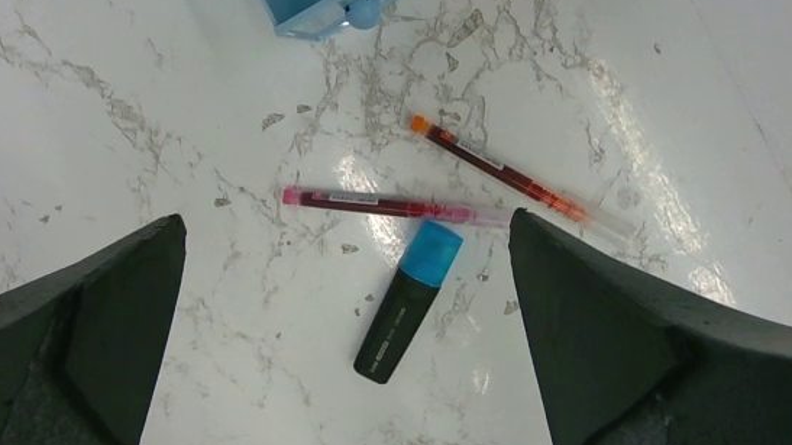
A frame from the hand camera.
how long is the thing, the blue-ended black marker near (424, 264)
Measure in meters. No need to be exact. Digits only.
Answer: 0.11
